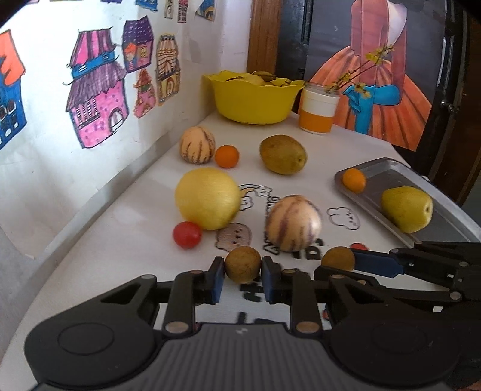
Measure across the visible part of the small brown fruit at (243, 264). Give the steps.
Real size ≈ 2.5 cm
Edges: (243, 245), (243, 284)
Size in the image = 284 − 245 = 39 px
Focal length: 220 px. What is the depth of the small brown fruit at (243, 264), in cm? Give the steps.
Depth = focal length × real size / size in the image = 220 × 2.5 / 39 = 14.1 cm
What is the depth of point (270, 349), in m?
0.050
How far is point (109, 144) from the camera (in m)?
0.185
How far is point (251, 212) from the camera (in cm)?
23.5
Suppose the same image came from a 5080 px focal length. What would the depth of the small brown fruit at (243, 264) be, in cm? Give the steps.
Depth = focal length × real size / size in the image = 5080 × 2.5 / 39 = 325.6 cm
